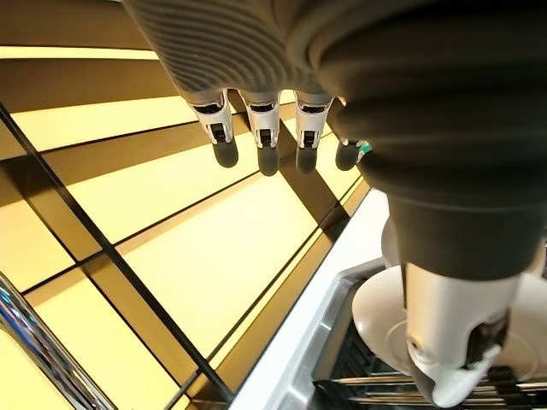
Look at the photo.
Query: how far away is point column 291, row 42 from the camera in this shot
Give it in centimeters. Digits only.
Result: 6.1
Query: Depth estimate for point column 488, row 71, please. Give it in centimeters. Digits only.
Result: 4.2
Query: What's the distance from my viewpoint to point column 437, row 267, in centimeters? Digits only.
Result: 6.0
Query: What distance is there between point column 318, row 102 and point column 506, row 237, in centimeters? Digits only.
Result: 9.7
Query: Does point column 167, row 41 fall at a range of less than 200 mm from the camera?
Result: yes
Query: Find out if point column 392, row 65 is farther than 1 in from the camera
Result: yes
